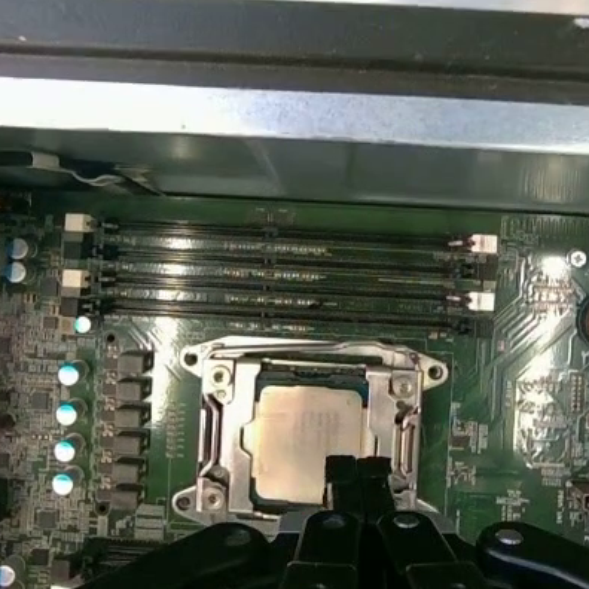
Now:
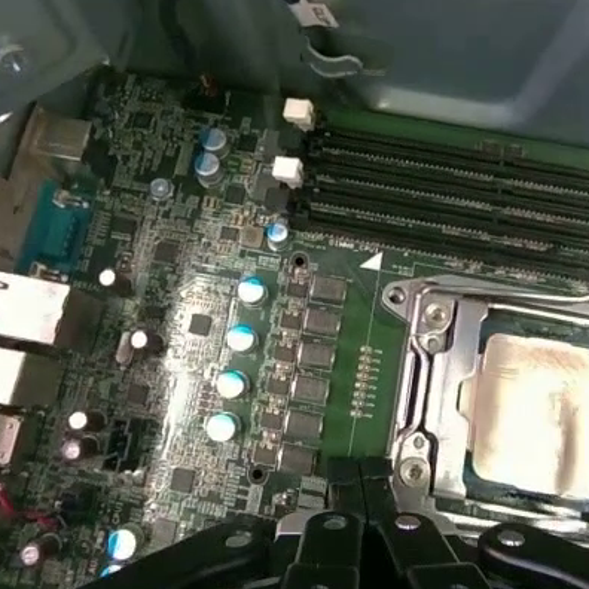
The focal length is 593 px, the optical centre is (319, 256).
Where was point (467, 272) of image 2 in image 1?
[248, 331]
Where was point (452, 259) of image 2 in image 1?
[235, 321]
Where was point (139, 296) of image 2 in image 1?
out of view
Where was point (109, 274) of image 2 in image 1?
out of view
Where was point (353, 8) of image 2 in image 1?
[82, 158]
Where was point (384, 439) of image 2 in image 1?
[193, 473]
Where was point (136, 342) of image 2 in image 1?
out of view
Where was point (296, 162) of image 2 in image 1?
[80, 273]
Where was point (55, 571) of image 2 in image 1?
out of view
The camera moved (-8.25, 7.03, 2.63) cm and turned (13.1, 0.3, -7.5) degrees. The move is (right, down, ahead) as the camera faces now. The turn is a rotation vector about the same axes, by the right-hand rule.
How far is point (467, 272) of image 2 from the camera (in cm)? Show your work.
In image 1: (248, 331)
Lens distortion: small
Without the rotation = (248, 331) rotated by (-13.1, -0.3, 7.5) degrees = (222, 464)
Shift in x = 222 - 467 = -245 px
Pixels from centre = 222 - 319 = -97 px
Depth = (focal length * move right - pixels from centre * move ahead) / shift = (593 * (-8.25) - (-97) * 2.63) / (-245) = (-4892.25 - (-255.11)) / (-245) = -4637.14 / (-245) = 18.9 cm
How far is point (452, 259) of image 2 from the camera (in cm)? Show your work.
In image 1: (235, 321)
Lens distortion: small
Without the rotation = (235, 321) rotated by (-13.1, -0.3, 7.5) degrees = (210, 451)
Shift in x = 210 - 452 = -242 px
Pixels from centre = 210 - 319 = -109 px
Depth = (focal length * move right - pixels from centre * move ahead) / shift = (593 * (-8.25) - (-109) * 2.63) / (-242) = (-4892.25 - (-286.67)) / (-242) = -4605.58 / (-242) = 19.0 cm
